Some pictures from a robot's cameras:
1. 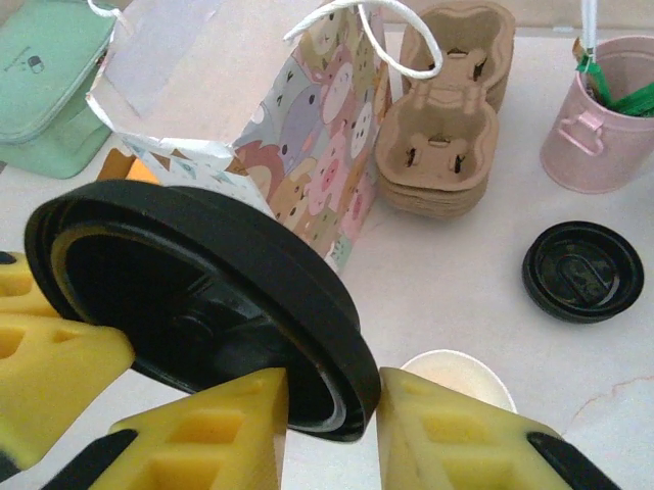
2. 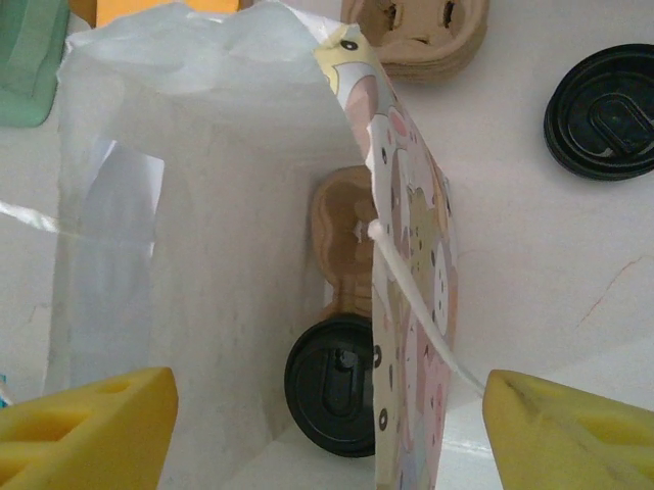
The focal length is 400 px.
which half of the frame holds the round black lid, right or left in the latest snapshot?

Right

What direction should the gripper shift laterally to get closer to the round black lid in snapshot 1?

Left

